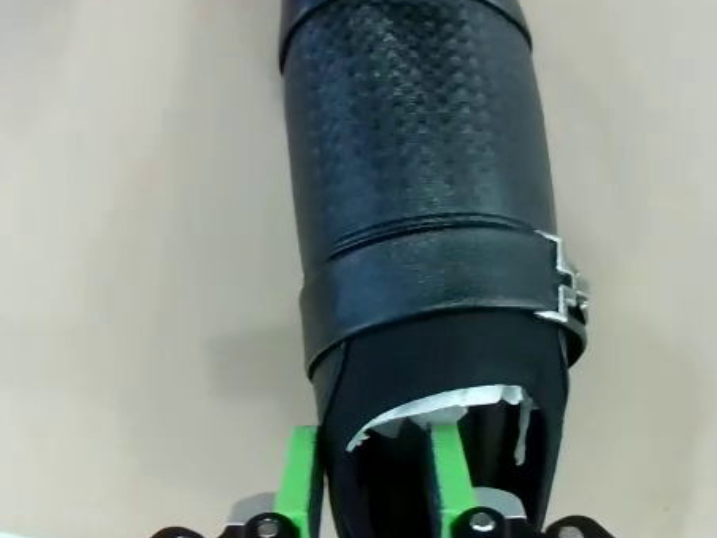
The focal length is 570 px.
- What's the distance from my viewpoint to the spot at pixel (137, 130)? Report lengths in meters.
= 0.210
- What's the depth of the spot at pixel (708, 294) in this frame? Report lengths in meters.
= 0.224
- If I'm looking through this camera, how far away is the tan bench seen at (51, 222)? Report lengths in meters.
= 0.219
- How far off is the spot at pixel (383, 332) from whoever took this picture? Report lengths in meters.
= 0.131
- Compute the depth of the spot at pixel (686, 270) in camera coordinates. Report lengths in meters.
= 0.221
